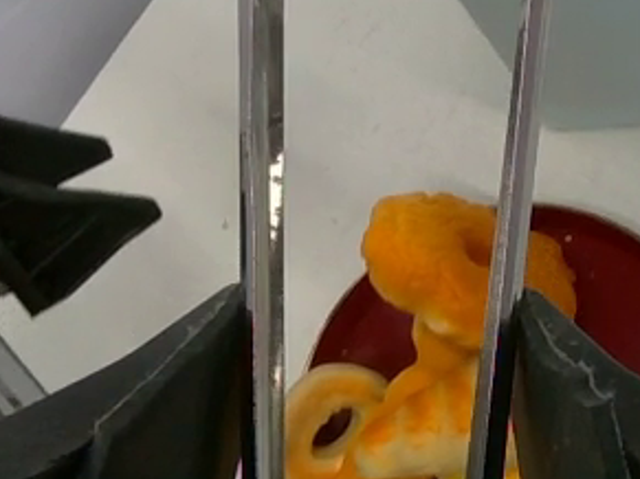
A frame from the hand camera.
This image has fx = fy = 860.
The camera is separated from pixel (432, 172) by sixty-five centimetres.
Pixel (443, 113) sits sixty-six centimetres from the camera.
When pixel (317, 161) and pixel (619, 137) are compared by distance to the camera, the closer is pixel (619, 137).
